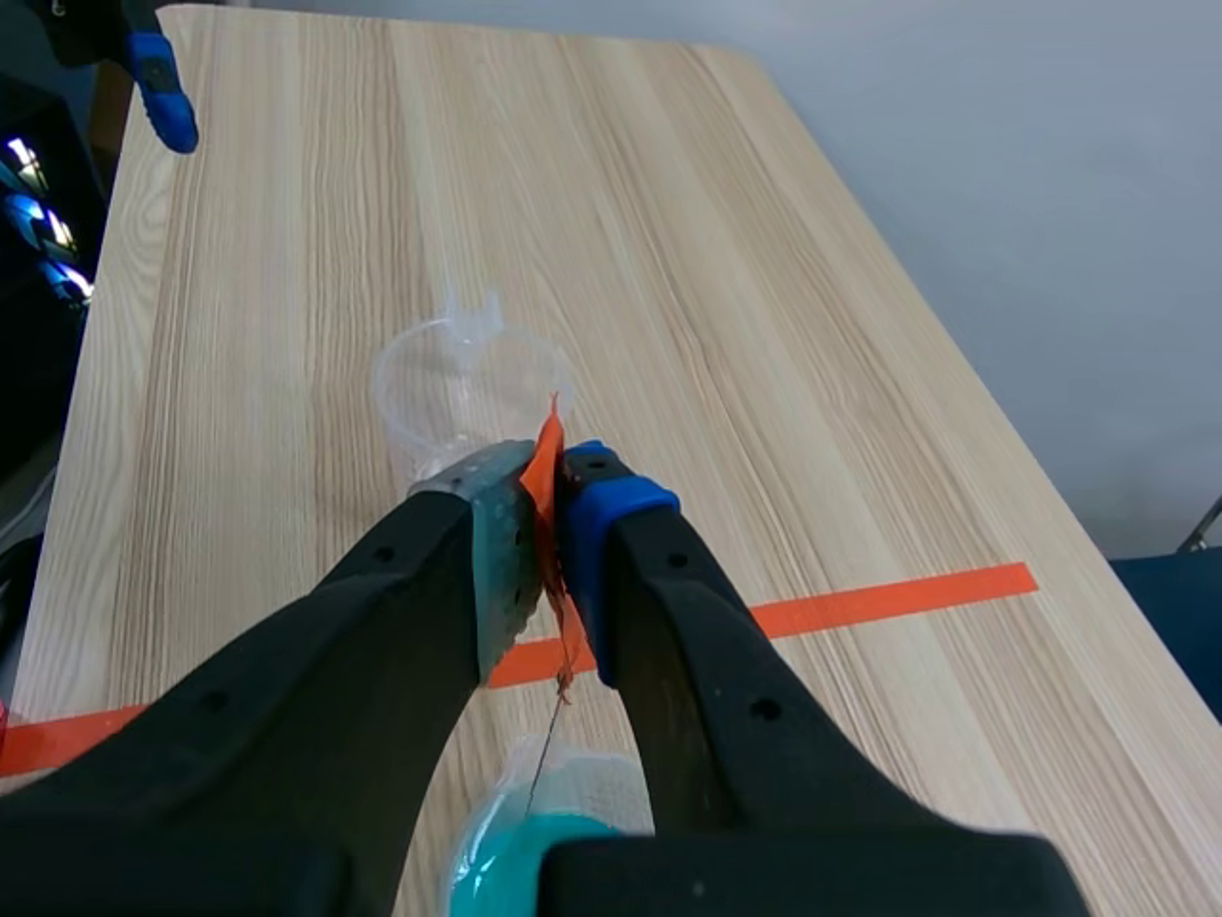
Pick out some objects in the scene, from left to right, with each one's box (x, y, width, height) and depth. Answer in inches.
1. orange tape strip: [0, 564, 1039, 214], 11.9 in
2. clear plastic cup: [370, 292, 201, 203], 18.2 in
3. clear plastic cup: [441, 736, 212, 181], 13.2 in

